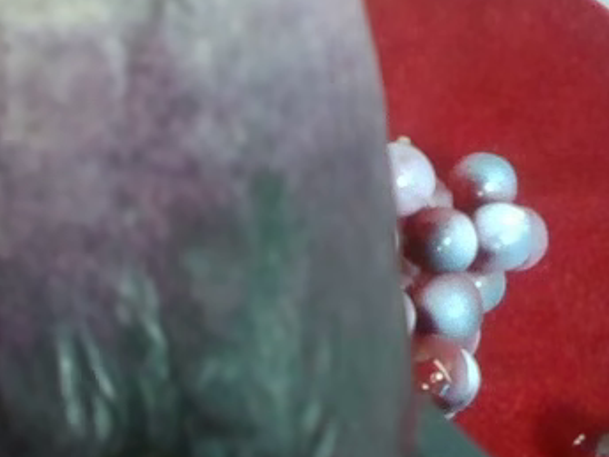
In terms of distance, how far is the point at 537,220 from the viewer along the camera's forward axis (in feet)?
0.978

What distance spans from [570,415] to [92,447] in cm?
24.8

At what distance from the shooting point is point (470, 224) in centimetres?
28.5

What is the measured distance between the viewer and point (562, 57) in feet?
1.260

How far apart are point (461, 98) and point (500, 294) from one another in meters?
0.093

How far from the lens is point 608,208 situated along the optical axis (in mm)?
354

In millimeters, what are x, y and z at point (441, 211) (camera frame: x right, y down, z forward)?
(35, -4, 282)

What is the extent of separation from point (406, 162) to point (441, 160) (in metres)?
0.090

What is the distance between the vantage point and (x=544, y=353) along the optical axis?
0.325m

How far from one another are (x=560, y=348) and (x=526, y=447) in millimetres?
34

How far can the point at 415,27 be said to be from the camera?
382mm

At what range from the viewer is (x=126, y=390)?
0.089 meters

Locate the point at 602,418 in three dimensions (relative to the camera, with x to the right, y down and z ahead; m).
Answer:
(0.084, 0.054, 0.317)

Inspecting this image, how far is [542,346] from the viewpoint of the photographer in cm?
32.6

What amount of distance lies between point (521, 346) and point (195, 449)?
248 millimetres

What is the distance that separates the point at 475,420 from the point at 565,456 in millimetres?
26

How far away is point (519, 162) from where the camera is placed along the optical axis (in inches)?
14.12

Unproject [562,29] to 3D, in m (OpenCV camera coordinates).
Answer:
(0.089, -0.069, 0.390)
